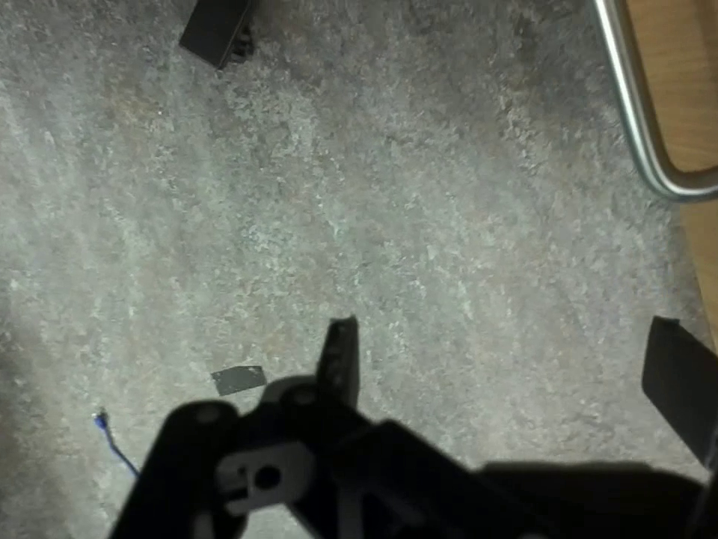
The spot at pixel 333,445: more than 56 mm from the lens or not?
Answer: Yes.
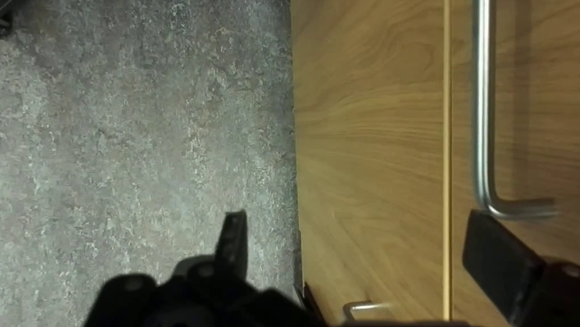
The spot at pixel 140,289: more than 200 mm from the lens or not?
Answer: No.
